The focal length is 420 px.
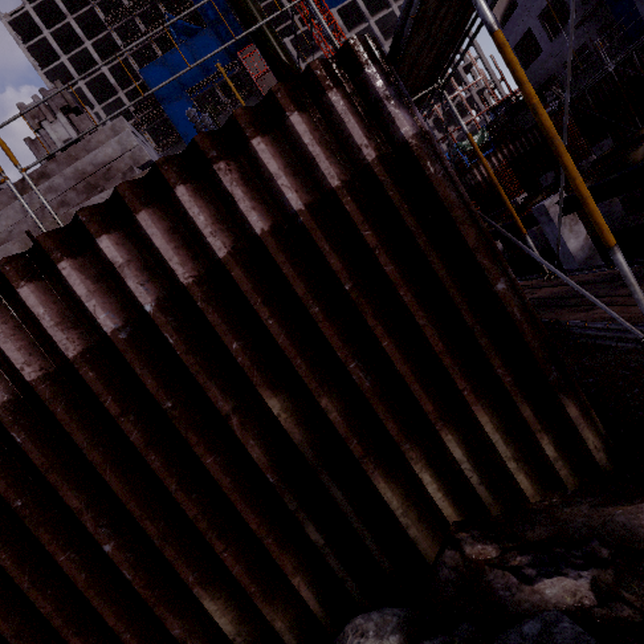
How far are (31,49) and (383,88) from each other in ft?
278

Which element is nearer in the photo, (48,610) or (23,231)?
(48,610)

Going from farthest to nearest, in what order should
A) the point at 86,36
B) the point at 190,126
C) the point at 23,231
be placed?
the point at 86,36, the point at 190,126, the point at 23,231

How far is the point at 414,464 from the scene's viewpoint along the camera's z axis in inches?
197

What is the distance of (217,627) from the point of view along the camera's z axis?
507 centimetres

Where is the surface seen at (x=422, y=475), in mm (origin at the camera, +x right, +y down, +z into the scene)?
(1246, 1887, 5010)

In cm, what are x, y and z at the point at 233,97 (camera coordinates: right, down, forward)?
(-1182, -3091, 6211)

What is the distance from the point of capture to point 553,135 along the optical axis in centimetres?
354

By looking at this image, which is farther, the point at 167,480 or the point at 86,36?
the point at 86,36

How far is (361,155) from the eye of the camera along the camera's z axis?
494 cm

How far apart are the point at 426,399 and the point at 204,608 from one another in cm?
368

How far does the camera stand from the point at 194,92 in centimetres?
6331

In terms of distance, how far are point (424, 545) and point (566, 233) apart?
877cm

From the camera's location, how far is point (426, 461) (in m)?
5.08

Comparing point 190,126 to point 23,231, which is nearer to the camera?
point 23,231

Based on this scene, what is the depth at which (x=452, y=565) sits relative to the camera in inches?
182

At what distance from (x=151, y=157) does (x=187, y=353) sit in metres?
4.92

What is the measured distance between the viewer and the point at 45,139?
8.01 meters

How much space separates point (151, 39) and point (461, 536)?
80699 mm

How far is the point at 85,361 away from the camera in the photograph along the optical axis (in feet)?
16.1

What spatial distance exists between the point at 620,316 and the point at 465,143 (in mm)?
29058

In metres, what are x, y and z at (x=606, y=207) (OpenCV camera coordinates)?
(10.69, -4.26, 15.40)

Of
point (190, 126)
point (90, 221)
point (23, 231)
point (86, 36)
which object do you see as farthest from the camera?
point (86, 36)
